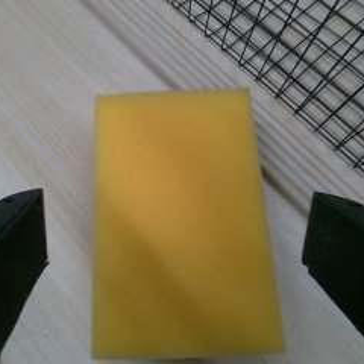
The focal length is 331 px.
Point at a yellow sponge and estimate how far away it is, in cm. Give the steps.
Pixel: (187, 228)
Endpoints: (95, 227), (266, 221)
Apparent size = √((266 − 95)² + (227 − 221)²) = 171 px
Real size ≈ 6.6 cm
Distance = focal length × real size / apparent size = 331 × 6.6 / 171 = 12.8 cm
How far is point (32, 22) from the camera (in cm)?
19.5
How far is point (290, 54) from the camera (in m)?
0.179
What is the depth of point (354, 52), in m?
0.177
